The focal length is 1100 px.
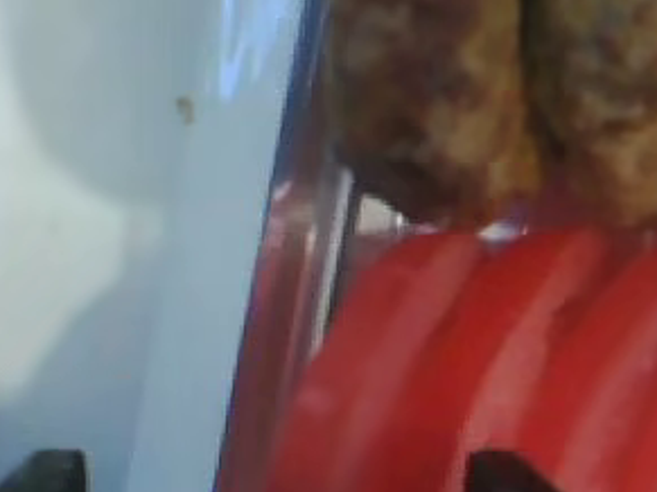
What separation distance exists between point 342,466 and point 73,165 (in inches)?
2.40

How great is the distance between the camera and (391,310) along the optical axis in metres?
0.137

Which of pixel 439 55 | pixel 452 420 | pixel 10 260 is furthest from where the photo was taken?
pixel 10 260

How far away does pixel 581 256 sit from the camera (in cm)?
14.9

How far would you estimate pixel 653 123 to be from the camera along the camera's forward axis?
0.128m

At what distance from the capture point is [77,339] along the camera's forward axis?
6.50 inches

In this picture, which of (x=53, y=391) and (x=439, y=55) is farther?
(x=53, y=391)

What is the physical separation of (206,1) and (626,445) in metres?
0.086

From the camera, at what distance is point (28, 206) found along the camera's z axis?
0.159m

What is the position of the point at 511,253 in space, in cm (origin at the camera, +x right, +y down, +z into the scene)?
(2.4, 0.1, 14.7)

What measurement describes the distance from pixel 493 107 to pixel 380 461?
0.048 m

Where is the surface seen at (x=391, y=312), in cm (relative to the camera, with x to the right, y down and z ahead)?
(0.8, 0.8, 13.7)

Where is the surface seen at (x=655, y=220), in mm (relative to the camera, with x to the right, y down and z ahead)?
(42, -3, 146)

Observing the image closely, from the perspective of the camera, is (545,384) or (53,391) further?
(53,391)

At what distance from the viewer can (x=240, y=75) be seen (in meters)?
0.162

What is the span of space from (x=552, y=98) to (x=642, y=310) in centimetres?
4.2

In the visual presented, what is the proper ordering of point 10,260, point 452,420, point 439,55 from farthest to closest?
point 10,260, point 452,420, point 439,55

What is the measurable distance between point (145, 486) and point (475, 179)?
0.090 meters

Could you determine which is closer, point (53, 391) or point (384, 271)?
point (384, 271)

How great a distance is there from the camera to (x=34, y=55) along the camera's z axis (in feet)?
0.507

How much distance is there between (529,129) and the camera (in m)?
0.129

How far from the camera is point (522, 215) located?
0.483ft

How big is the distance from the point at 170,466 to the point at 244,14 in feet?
0.232
